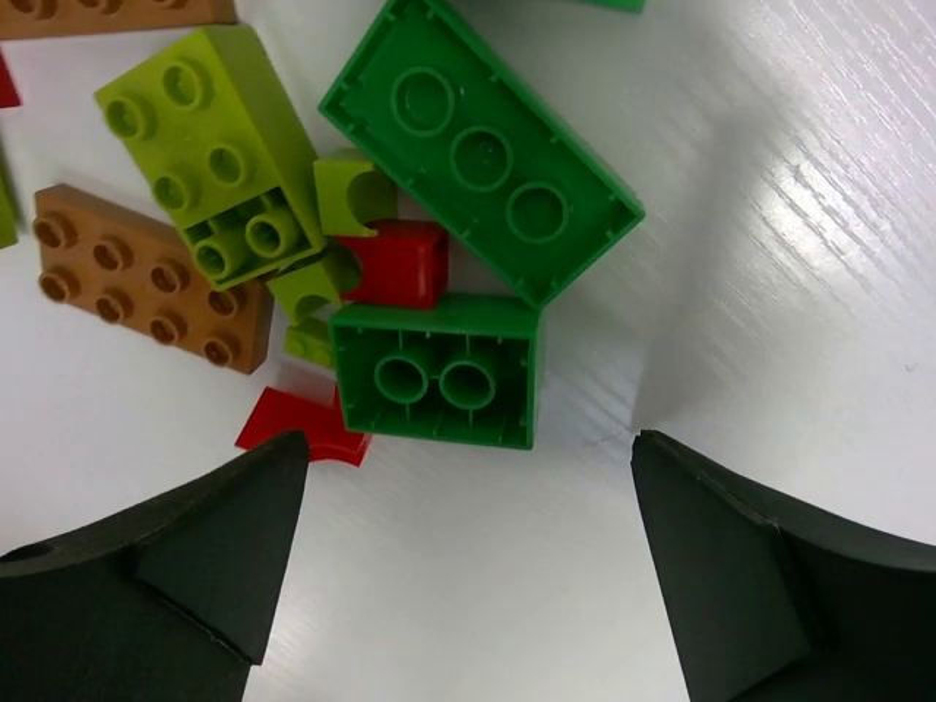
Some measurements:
Relative to the yellow-green brick at [220, 146], how far left/right, up/down and forward/back is the larger green brick at [483, 154], using the camera's directions? Answer: 5 cm to the right, 0 cm down and 0 cm forward
Which way should the gripper move sideways to line up with the orange-tan brick at [154, 278], left or right? Answer: left
Consider the red brick at [395, 263]. Is the yellow-green brick at [220, 146] to its right or its left in the image? Answer: left
If the yellow-green brick at [220, 146] stays put, which way does the upturned green brick at [436, 383] go to reach it, right or left? Answer: left
